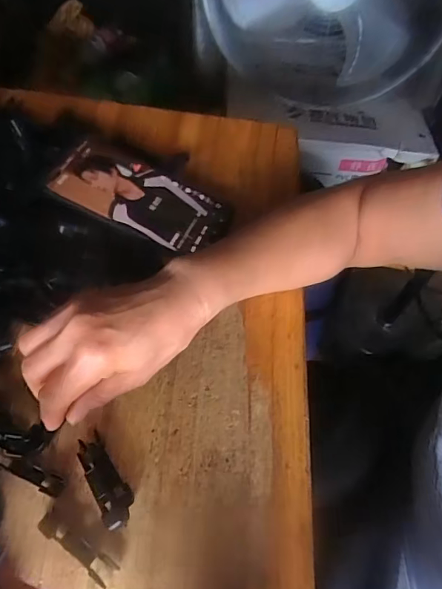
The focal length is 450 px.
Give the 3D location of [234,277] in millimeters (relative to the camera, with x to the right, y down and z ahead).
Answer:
(10, -12, 315)

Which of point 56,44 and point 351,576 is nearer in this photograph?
point 351,576

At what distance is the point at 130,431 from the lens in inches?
12.44

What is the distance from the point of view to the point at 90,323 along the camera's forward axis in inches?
10.58

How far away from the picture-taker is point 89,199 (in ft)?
1.297

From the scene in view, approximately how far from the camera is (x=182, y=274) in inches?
11.94

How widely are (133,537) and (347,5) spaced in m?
0.931

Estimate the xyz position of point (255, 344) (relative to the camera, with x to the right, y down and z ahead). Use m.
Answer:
(0.028, 0.040, 0.358)

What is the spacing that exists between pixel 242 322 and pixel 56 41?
3.720 ft

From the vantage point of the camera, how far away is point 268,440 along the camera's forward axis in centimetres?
31.7

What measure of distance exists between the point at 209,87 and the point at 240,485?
37.48 inches

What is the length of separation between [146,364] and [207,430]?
7.6 centimetres

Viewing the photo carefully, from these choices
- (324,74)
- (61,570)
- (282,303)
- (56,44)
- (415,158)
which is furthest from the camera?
(56,44)

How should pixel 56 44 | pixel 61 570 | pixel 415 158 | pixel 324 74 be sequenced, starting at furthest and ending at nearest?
pixel 56 44 → pixel 324 74 → pixel 415 158 → pixel 61 570

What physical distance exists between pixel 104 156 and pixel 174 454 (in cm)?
27.7

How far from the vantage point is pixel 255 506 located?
0.295 metres

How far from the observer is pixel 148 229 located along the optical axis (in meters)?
0.393

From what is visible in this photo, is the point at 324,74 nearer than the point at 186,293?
No

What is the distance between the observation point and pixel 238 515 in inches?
11.51

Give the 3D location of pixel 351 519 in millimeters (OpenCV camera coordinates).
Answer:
(120, 206, 410)

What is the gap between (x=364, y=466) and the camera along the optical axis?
0.405m

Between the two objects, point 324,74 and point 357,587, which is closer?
point 357,587

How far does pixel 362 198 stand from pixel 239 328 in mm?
142
